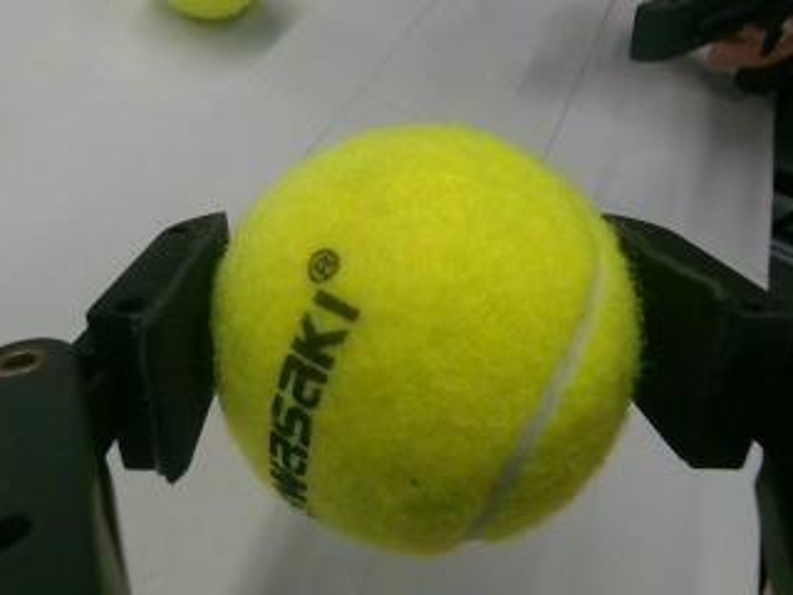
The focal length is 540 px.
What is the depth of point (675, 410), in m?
0.088
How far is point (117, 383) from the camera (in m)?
0.078
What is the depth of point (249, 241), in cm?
8.4
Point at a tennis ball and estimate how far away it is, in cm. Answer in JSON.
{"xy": [424, 308], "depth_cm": 6.9}
